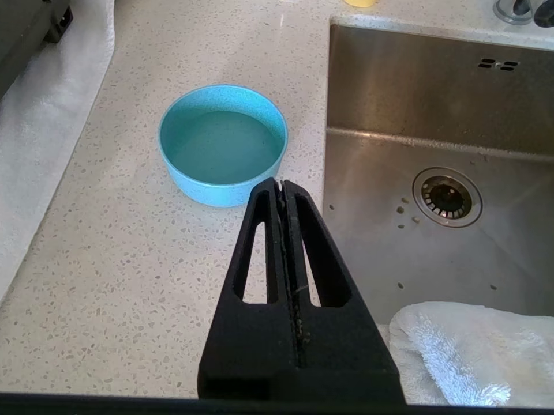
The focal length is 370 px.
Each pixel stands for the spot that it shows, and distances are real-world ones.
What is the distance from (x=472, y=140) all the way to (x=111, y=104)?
1.719ft

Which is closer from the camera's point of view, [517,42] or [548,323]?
[548,323]

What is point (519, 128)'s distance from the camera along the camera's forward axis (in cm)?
57.9

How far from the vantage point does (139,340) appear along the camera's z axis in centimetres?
28.3

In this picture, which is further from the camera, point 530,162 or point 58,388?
point 530,162

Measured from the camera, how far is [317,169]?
0.380m

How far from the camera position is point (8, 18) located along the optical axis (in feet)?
0.990

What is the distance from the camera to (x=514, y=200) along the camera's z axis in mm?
576

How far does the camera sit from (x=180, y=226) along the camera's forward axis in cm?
33.2

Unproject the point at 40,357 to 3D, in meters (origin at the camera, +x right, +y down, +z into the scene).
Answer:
(-0.180, 0.115, 0.268)

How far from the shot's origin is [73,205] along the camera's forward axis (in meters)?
0.330

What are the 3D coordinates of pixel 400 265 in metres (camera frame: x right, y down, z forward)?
(0.160, 0.076, 0.503)

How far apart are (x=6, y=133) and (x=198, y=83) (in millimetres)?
204

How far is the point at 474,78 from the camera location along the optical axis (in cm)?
51.9

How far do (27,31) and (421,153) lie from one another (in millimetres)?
537

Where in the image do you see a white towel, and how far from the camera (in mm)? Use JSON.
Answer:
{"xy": [496, 351], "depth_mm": 262}

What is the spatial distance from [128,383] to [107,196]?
165mm

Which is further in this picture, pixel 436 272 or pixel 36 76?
pixel 436 272
